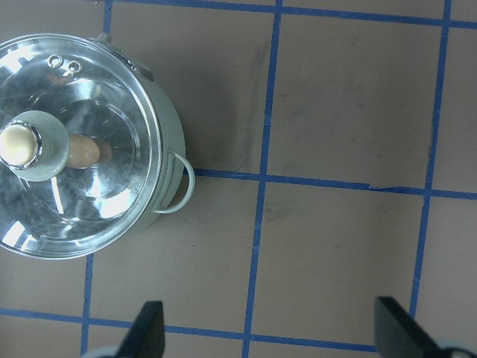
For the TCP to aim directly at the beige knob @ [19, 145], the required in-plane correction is 21 cm to the left and 7 cm up.
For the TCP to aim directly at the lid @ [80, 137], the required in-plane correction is 21 cm to the left and 8 cm up.
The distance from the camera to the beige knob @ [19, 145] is 30 cm.
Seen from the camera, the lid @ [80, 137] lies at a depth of 42 cm.
